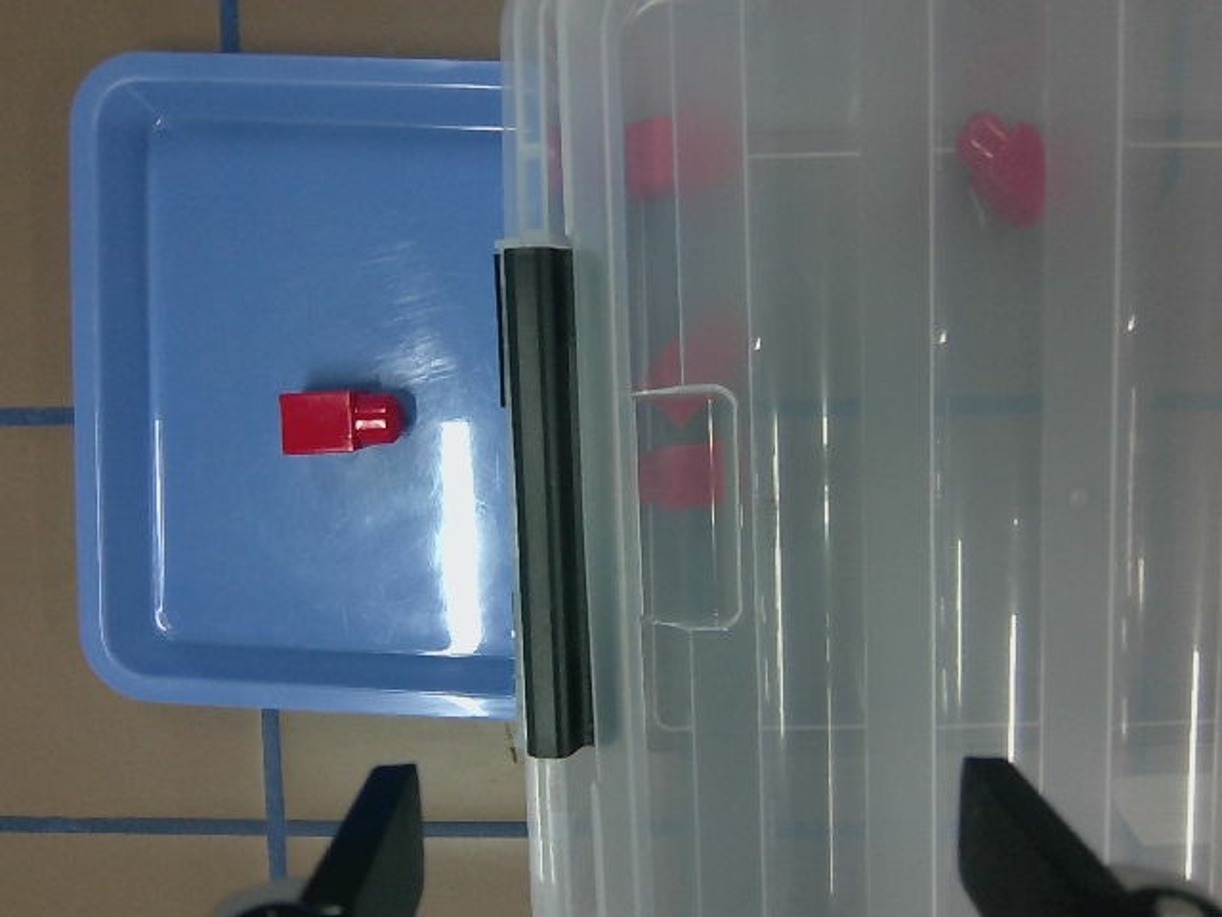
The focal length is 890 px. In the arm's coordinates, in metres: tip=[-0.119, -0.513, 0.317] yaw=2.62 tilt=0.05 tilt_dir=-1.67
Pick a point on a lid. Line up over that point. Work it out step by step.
Lid: pixel (287, 218)
Going straight down, the gripper lands at: (656, 528)
Gap right in the picture ≈ -0.190 m
Gap up in the picture ≈ 0.169 m
Picture right, in the arm's axes = (cos(yaw), sin(yaw)) = (cos(2.62), sin(2.62)) = (-0.867, 0.498)
Picture up, in the arm's axes = (-sin(yaw), cos(yaw)) = (-0.498, -0.867)
Move = gap right × picture right + gap up × picture up = -0.190 × (-0.867, 0.498) + 0.169 × (-0.498, -0.867) = (0.081, -0.241) m
New position = tip + move = (-0.119, -0.513) + (0.081, -0.241) = (-0.038, -0.754) m
Length of the move = √(0.081² + (-0.241)²) = 0.254 m
Lined up before the move (within 0.02 m)? 0.254 ≥ 0.02, so no
